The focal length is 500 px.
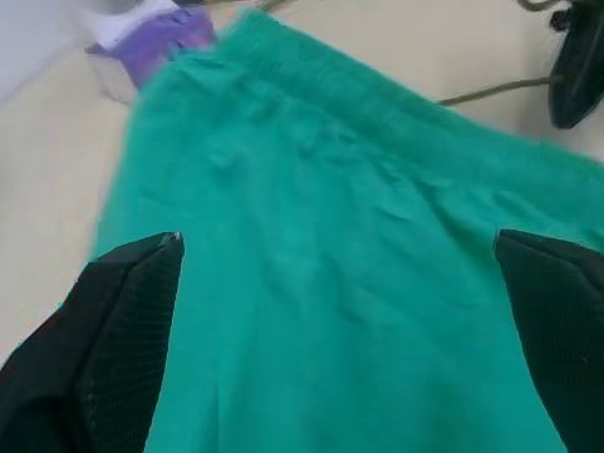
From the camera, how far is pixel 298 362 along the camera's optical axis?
211 mm

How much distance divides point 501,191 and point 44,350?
23.9cm

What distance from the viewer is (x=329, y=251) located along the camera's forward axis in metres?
0.235

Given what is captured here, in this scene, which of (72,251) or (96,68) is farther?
(96,68)

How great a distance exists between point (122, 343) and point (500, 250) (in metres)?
0.076

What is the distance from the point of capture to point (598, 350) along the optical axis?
0.071m

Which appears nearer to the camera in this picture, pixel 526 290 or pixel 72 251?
pixel 526 290

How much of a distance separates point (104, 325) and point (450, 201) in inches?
8.22

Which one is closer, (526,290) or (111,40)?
(526,290)

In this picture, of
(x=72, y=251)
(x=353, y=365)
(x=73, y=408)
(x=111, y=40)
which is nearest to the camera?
(x=73, y=408)

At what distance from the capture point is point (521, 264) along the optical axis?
0.309 ft

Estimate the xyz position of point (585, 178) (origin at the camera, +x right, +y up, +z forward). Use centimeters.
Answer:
(14.9, 2.5, 25.7)

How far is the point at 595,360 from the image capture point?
72 mm

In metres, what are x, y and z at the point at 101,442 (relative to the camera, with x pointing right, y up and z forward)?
(-0.026, -0.028, 0.064)

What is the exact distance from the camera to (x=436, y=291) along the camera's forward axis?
22.3 centimetres

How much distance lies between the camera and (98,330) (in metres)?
0.065

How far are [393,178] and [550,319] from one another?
0.173 m

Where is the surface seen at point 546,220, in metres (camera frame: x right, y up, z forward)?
(0.124, 0.003, 0.250)

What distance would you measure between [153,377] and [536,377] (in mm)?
67

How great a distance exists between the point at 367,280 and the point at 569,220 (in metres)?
0.111

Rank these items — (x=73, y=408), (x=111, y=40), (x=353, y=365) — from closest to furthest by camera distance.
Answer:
(x=73, y=408)
(x=353, y=365)
(x=111, y=40)

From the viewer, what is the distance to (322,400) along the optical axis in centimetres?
20.0

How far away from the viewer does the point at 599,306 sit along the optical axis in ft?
0.231
